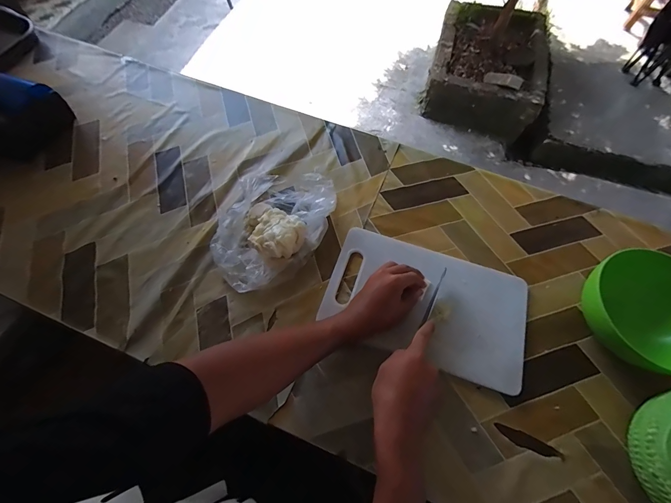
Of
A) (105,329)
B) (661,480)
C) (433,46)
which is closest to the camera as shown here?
(661,480)

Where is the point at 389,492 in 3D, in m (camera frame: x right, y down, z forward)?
(0.058, 0.260, 0.336)

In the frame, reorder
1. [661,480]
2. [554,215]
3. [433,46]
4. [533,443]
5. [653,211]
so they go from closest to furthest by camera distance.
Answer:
[661,480] → [533,443] → [554,215] → [653,211] → [433,46]

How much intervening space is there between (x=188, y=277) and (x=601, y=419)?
0.68 meters

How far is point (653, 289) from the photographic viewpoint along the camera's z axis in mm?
486

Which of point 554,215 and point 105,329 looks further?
point 554,215

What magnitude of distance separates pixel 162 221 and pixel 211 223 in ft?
0.31

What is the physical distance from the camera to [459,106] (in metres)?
1.97

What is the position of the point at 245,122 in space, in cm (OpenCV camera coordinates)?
(-20.1, -28.9, 69.8)

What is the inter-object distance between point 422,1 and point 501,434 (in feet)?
8.55

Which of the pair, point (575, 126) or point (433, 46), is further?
point (433, 46)

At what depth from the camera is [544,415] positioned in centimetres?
46.4

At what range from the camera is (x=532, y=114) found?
1863 mm

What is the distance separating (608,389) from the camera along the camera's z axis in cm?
47.4

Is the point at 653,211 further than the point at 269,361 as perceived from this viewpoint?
Yes

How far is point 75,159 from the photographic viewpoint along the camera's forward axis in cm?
64.2

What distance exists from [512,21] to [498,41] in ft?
0.78

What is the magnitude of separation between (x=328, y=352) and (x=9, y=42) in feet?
3.50

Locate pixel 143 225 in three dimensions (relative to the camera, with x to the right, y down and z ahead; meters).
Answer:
(-0.357, -0.049, 0.579)

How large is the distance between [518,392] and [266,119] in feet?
2.33

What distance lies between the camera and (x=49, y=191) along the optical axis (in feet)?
2.00

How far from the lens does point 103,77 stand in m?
0.76

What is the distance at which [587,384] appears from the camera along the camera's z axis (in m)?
0.48
